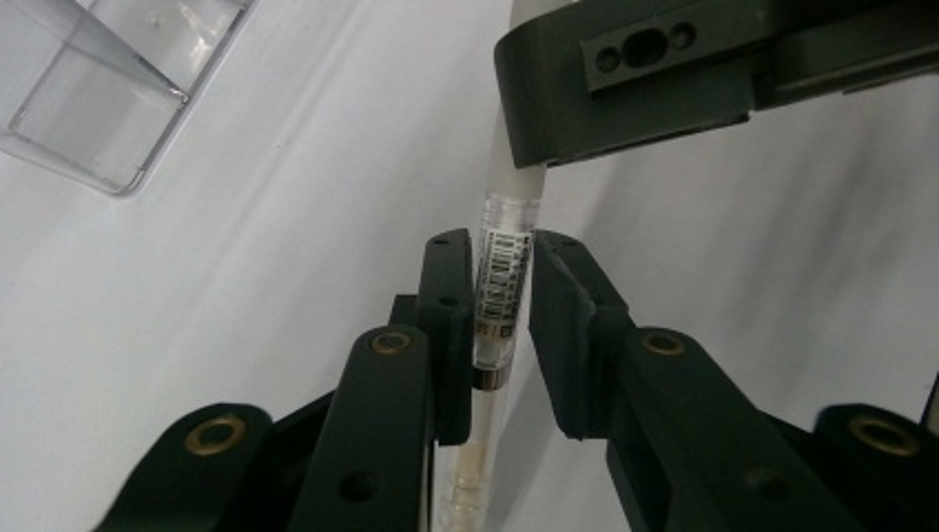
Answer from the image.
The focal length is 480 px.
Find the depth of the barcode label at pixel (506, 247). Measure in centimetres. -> 8.6 centimetres
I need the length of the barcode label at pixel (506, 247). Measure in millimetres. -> 20 millimetres
